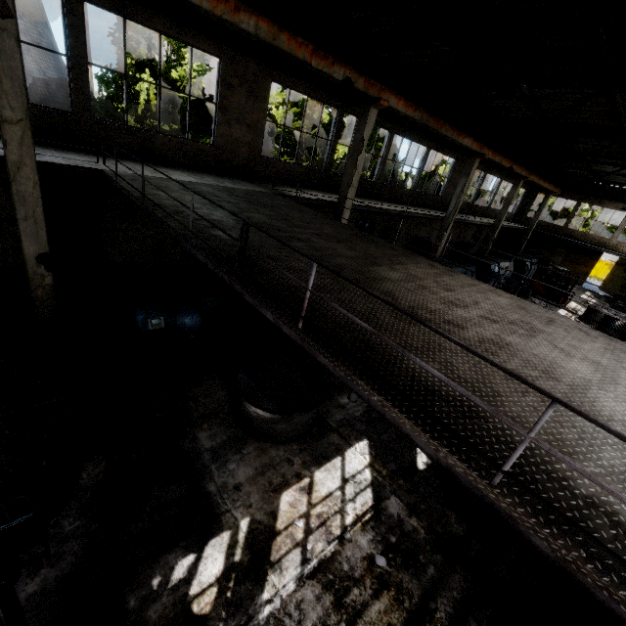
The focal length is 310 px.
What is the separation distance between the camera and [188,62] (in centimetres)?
1434

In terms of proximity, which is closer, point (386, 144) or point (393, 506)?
point (393, 506)

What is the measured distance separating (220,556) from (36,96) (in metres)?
73.1

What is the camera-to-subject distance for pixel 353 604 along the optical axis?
4.52 m

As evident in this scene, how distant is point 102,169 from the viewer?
7.56 metres

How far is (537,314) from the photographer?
17.0 feet

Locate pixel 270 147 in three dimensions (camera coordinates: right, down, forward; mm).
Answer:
(-10569, -41183, 77750)

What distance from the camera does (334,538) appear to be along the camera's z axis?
5250 millimetres

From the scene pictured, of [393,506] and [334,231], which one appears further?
[334,231]

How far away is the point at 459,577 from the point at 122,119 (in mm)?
20580

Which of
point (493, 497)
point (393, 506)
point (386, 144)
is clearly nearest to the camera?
point (493, 497)

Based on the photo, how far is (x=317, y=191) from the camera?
15070 mm

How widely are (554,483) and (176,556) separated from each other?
16.4ft

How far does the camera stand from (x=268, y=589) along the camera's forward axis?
14.6ft

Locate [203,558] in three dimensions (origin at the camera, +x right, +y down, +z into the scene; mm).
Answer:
(-1598, 3604, 4586)

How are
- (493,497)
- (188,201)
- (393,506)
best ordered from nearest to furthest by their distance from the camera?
(493,497) < (393,506) < (188,201)

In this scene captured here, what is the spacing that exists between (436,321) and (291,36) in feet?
29.8

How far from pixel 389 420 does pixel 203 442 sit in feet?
16.6

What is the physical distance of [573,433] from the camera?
2.48 metres

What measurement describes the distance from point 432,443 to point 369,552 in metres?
4.41

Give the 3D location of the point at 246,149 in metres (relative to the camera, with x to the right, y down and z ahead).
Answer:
(-2.56, -6.36, 12.16)

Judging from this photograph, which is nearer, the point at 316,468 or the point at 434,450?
the point at 434,450

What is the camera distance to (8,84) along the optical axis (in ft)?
18.7
